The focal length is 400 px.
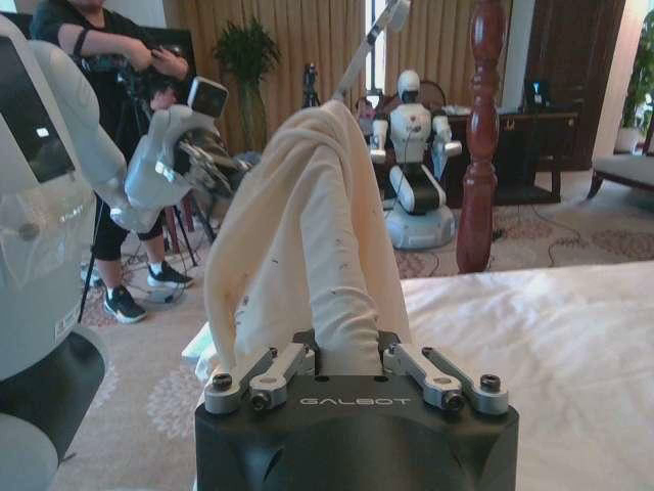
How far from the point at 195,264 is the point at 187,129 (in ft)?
7.223

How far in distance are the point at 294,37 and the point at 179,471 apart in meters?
4.752

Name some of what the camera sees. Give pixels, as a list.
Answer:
- clothes (312,224)

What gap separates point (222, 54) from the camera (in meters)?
4.339

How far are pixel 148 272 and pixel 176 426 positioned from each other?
132.7 cm

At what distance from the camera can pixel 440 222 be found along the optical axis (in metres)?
2.762

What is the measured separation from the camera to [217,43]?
14.667 ft

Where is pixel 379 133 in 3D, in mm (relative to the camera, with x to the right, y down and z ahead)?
(391, -783, 2749)

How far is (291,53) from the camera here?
4.790m

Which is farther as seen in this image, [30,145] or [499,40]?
[499,40]

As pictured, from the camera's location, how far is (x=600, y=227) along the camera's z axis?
10.079 feet

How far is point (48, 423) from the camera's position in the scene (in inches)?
18.47

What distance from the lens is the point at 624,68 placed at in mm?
4423

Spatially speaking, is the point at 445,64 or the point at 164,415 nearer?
the point at 164,415

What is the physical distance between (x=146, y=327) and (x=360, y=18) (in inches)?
175.30

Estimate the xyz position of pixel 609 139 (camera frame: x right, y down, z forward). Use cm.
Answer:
(341.9, -128.4, 472.6)

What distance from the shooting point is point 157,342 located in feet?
6.041

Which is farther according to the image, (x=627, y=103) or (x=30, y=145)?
(x=627, y=103)
